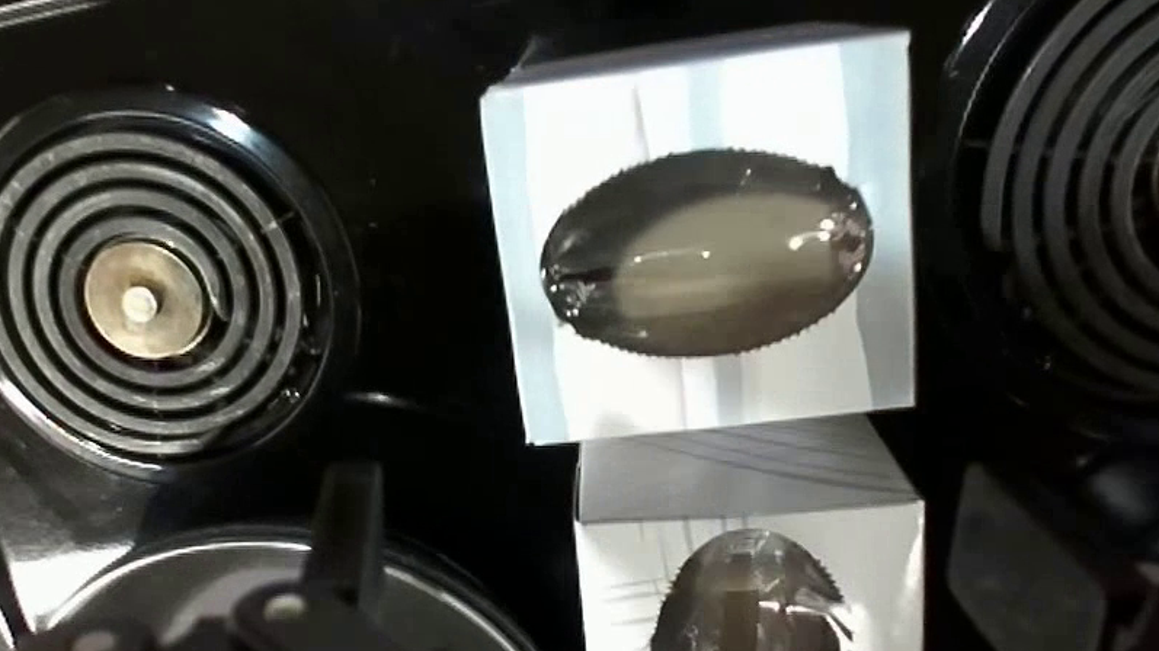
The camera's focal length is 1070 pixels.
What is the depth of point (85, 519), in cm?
52.9
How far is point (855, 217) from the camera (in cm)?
31.0
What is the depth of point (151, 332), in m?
0.48
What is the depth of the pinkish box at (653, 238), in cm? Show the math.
Real span ≈ 11.9 cm
Opposite edges: (501, 255), (909, 211)
Span in pixels = √((909 - 501)² + (255 - 211)²) = 410 px
Distance from the camera = focal length · real span / span in pixels = 1070 · 11.9 / 410 = 31.1 cm
